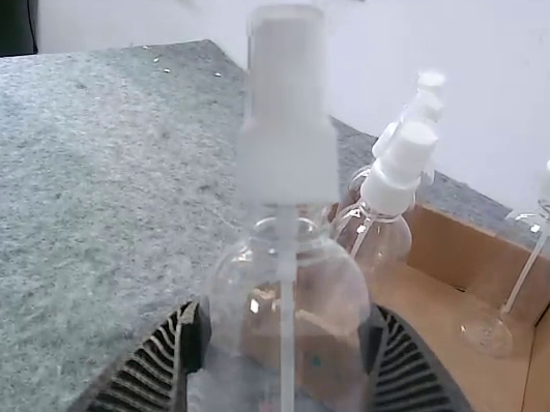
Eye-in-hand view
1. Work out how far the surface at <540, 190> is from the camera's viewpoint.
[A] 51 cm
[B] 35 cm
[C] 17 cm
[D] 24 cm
[D] 24 cm
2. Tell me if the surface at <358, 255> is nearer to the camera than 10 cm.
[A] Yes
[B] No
[B] No
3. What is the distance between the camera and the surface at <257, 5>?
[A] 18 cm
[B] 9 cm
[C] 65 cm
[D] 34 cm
[C] 65 cm
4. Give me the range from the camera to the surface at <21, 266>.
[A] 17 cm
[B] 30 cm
[B] 30 cm
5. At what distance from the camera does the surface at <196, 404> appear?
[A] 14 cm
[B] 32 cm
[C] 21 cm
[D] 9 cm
[C] 21 cm
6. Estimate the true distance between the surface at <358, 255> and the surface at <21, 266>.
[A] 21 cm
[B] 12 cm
[A] 21 cm
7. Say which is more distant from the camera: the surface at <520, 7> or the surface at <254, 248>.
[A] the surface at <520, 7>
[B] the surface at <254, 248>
[A] the surface at <520, 7>
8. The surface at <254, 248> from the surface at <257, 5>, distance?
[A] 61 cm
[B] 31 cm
[A] 61 cm
